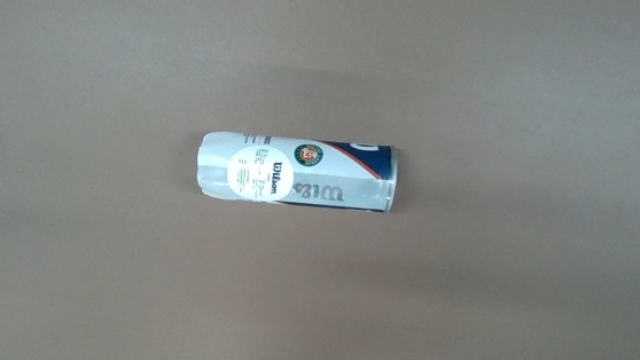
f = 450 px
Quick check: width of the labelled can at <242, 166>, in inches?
2.7 inches
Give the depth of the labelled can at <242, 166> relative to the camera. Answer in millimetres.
468 millimetres
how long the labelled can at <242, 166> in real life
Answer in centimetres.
20.9 centimetres
